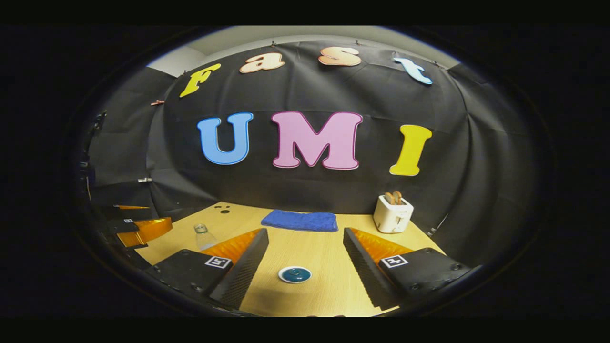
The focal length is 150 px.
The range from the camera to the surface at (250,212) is 29.0 inches.
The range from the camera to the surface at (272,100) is 20.1 inches.
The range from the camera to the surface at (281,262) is 16.5 inches.
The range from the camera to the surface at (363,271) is 3.1 inches.
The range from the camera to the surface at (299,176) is 25.6 inches.
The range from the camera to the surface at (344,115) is 19.7 inches.
